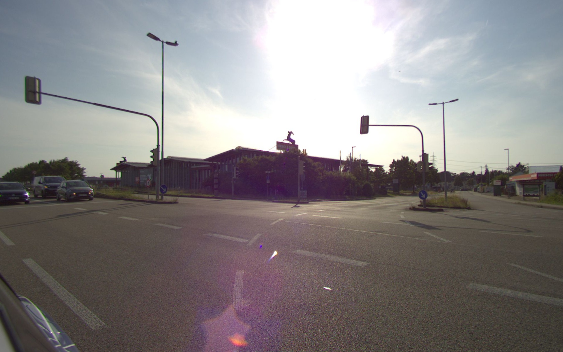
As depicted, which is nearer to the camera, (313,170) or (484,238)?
(484,238)

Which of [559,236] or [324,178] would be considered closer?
[559,236]

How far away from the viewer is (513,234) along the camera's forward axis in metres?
7.87

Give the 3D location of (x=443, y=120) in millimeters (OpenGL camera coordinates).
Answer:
(14636, 4638, -25760)

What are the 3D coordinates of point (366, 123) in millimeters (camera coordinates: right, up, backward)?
(6484, 3645, -21229)

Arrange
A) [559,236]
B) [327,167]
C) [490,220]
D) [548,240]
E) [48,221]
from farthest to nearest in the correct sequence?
1. [327,167]
2. [490,220]
3. [48,221]
4. [559,236]
5. [548,240]

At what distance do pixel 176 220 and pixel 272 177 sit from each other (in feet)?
97.5

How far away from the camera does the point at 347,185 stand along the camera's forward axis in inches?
1778

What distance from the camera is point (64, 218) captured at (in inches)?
470

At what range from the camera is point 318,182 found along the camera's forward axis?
4089 cm

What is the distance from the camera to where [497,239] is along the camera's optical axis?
22.6 feet

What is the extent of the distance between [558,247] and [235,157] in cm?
5454

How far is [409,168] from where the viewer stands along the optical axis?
262 ft

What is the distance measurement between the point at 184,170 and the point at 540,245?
70407 millimetres

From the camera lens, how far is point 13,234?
27.5ft

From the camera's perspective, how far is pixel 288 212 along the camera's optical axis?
46.6ft

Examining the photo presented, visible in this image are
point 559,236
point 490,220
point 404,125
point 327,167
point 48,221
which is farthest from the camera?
point 327,167

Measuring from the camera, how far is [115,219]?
35.8ft

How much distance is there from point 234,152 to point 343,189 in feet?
75.5

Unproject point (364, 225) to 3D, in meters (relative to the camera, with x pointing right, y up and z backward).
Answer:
(2.80, -1.57, -9.42)

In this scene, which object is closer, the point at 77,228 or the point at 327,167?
the point at 77,228

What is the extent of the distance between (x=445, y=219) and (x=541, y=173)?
49.2 metres

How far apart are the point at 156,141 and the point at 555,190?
140 feet
